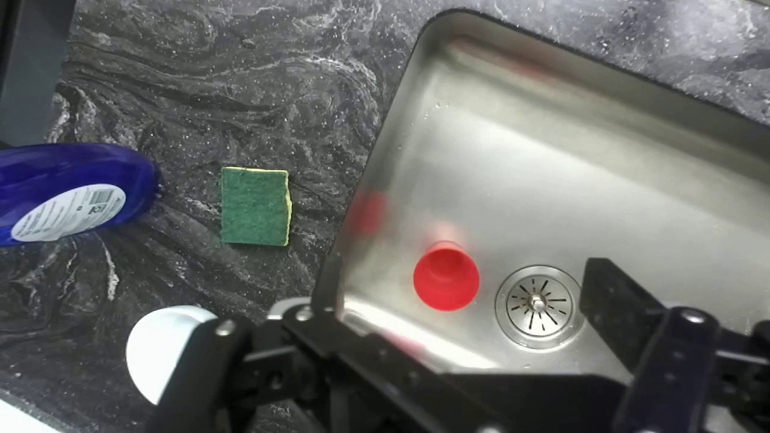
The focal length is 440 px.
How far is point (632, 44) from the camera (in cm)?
38.5
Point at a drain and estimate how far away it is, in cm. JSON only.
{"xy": [538, 314], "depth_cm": 60.5}
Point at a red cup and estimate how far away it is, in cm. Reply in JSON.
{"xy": [445, 277], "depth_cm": 59.6}
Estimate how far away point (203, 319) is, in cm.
45.2
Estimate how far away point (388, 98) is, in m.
0.430
